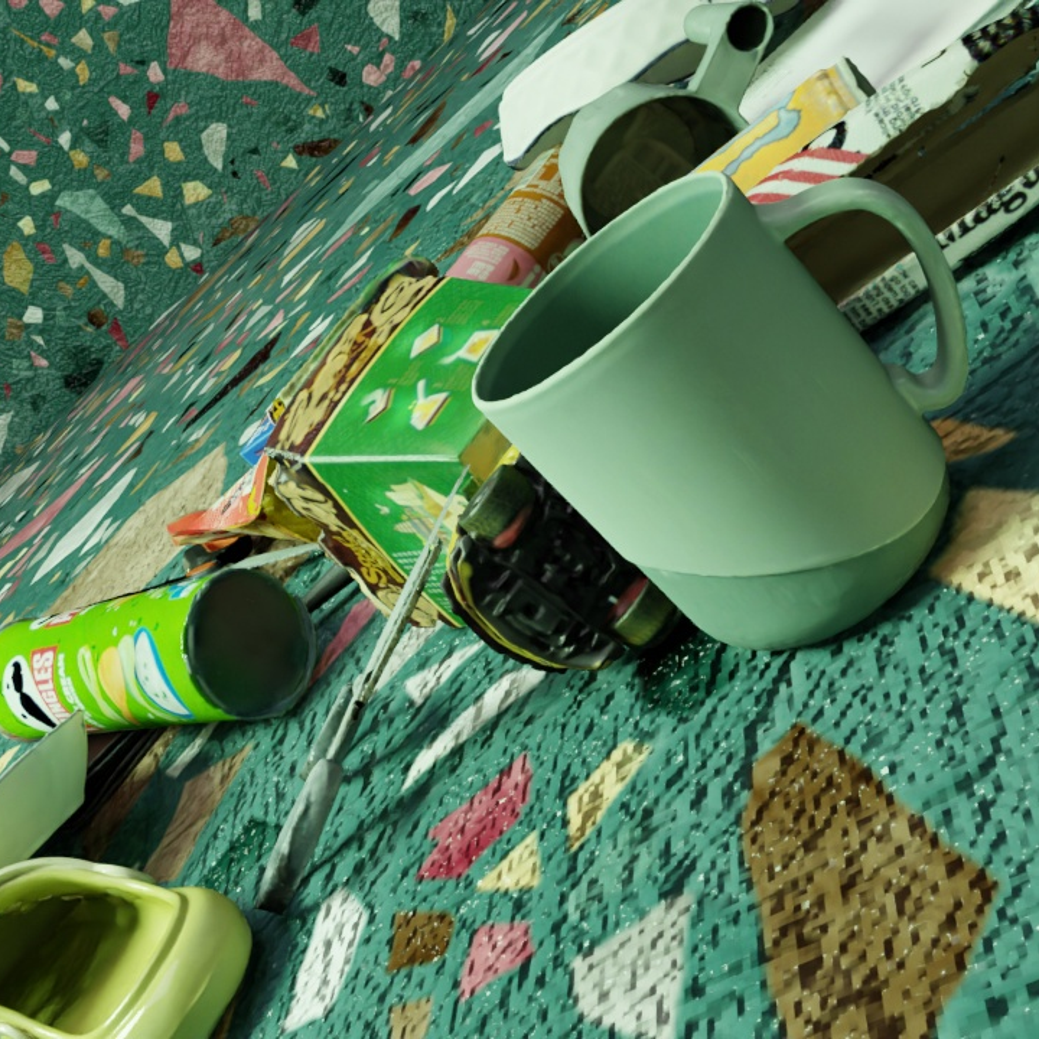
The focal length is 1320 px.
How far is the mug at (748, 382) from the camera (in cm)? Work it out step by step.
Edges: (592, 235), (923, 563)
Actual size across the line of sight ~ 12.1 cm
Size in pixels = sqrt((923 - 592)**2 + (563 - 235)**2) = 466 px
Distance from the camera = focal length * actual size / size in pixels = 1320 * 12.1 / 466 = 34.3 cm
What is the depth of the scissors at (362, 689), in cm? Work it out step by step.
Edges: (464, 468), (276, 914)
Actual size across the line of sight ~ 16.4 cm
Size in pixels = sqrt((464 - 276)**2 + (914 - 468)**2) = 484 px
Distance from the camera = focal length * actual size / size in pixels = 1320 * 16.4 / 484 = 44.7 cm
